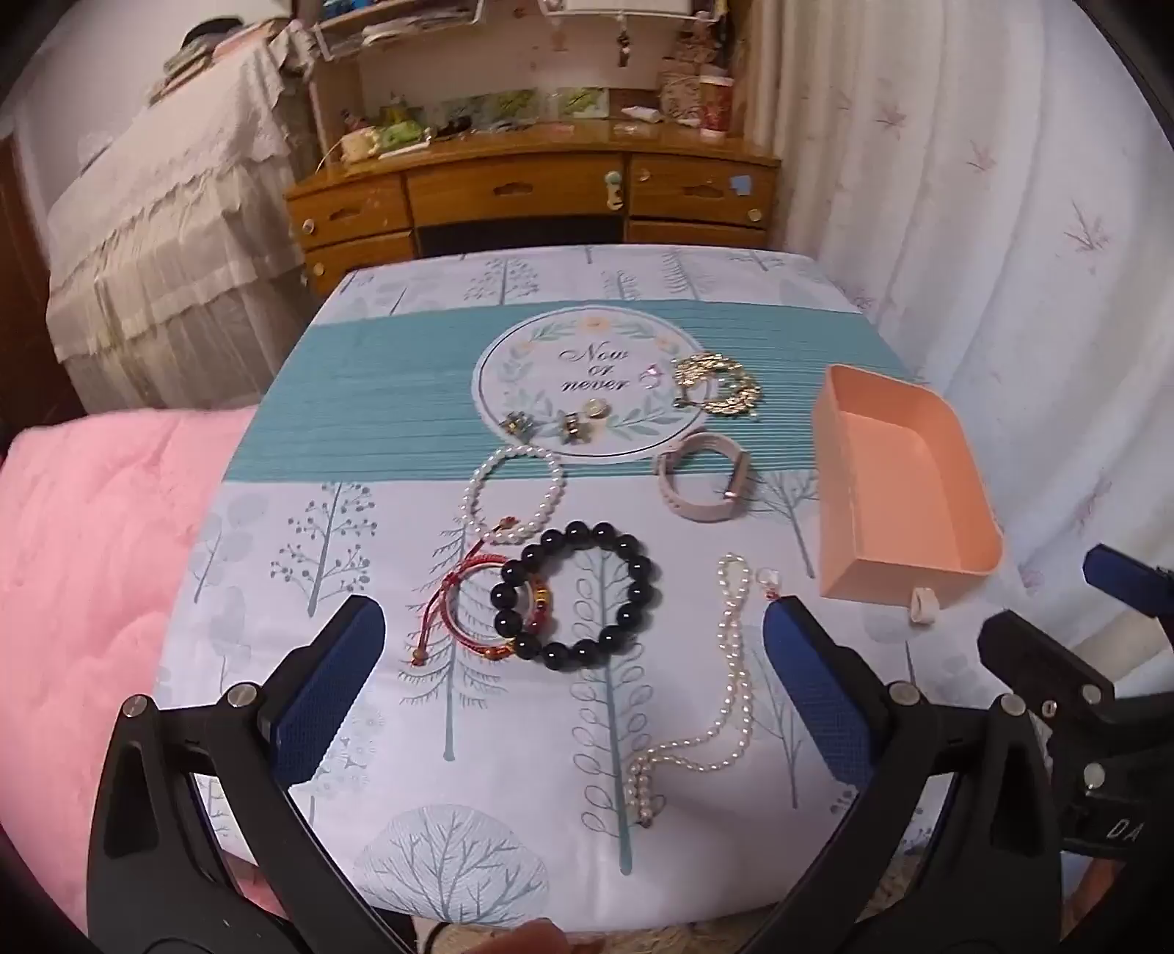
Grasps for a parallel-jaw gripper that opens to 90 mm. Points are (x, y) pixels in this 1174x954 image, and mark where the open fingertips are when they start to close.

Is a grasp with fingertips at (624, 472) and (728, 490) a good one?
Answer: No

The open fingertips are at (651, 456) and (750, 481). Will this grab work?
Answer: Yes

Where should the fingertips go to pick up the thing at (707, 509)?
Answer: [[643, 459], [754, 493]]

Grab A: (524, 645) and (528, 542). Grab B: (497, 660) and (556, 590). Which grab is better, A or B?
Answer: B

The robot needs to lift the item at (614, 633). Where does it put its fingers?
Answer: [[473, 578], [582, 602]]

